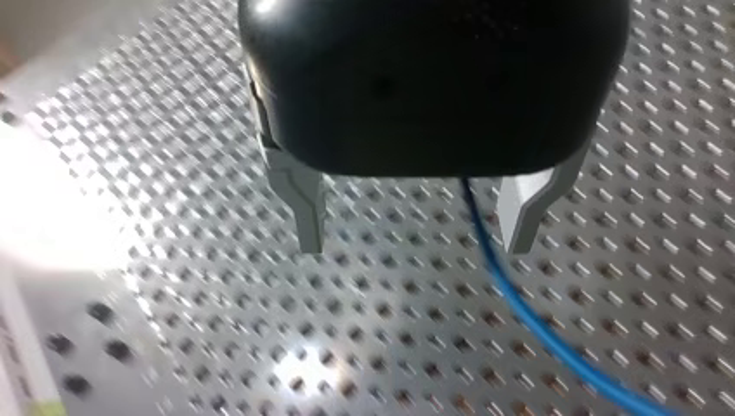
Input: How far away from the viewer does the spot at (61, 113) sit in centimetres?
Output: 41.5 cm.
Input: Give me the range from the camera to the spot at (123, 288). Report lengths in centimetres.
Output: 33.1 cm.
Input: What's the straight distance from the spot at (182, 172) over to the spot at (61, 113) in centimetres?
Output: 13.6 cm.
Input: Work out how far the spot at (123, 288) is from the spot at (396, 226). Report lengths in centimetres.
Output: 17.5 cm.
